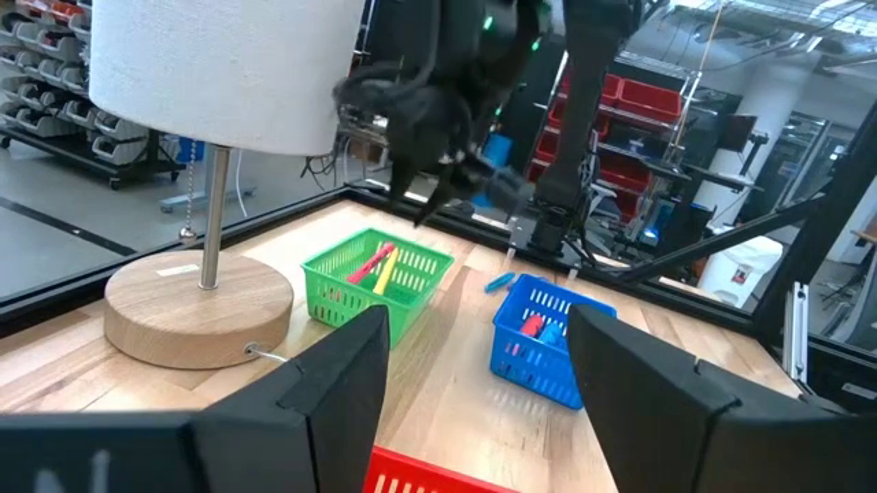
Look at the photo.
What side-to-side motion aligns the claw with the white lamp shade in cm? left: 14.4 centimetres
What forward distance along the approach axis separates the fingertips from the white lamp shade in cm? 18.4 centimetres
